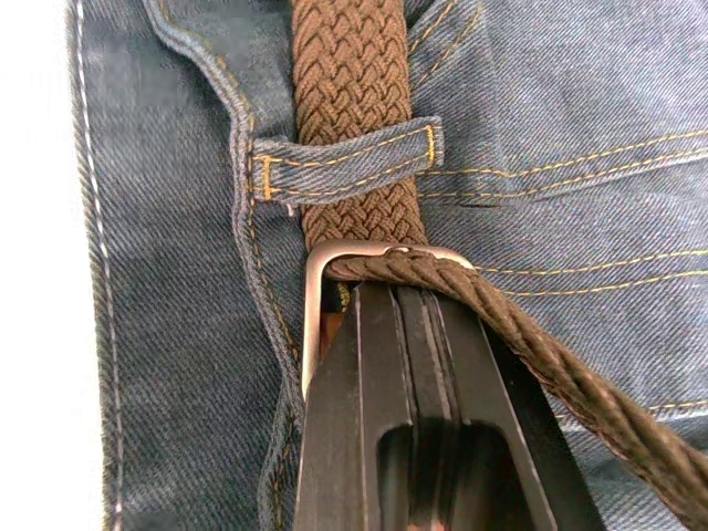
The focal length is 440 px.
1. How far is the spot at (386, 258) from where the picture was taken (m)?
About 0.086 metres
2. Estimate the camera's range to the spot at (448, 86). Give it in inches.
About 4.4 inches
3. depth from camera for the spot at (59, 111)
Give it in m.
About 0.093 metres
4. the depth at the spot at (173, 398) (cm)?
About 8.6 centimetres
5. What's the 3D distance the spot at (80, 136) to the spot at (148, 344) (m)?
About 0.047 metres
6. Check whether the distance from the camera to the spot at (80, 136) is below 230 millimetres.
Yes
